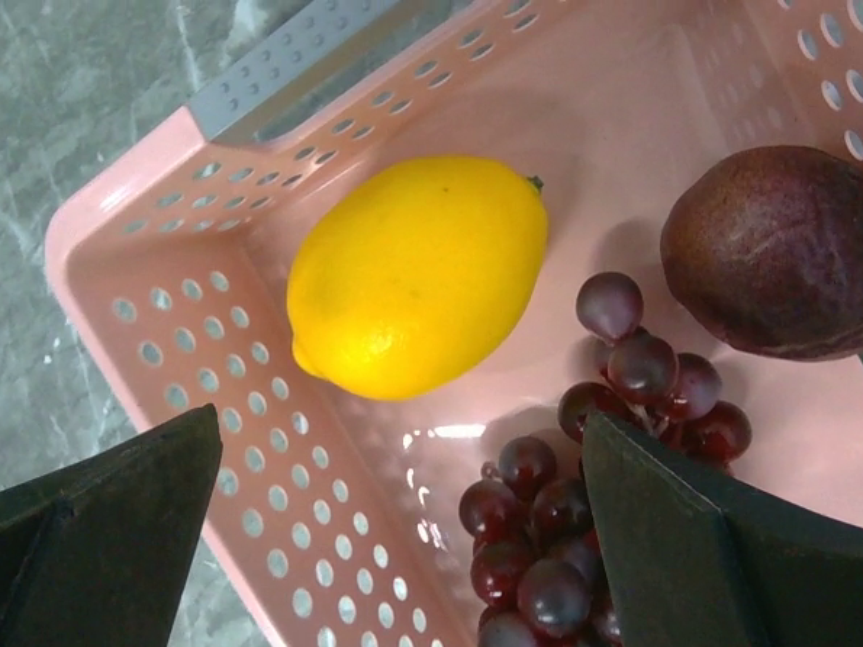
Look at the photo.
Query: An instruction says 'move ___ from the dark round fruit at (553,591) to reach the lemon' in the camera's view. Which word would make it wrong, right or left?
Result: right
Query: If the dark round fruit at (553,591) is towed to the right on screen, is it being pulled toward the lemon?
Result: no
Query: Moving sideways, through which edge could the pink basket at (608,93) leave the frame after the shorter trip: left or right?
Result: right
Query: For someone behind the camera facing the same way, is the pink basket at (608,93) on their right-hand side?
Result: yes
